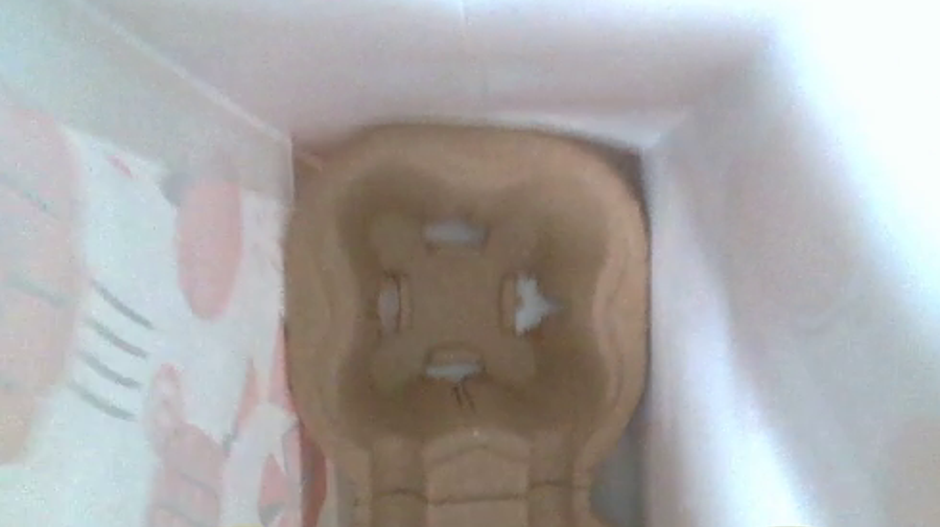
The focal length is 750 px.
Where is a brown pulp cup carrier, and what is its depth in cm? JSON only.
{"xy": [467, 263], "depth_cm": 24.9}
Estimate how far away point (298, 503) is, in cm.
20.9
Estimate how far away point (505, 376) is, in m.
0.250
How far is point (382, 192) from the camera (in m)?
0.218
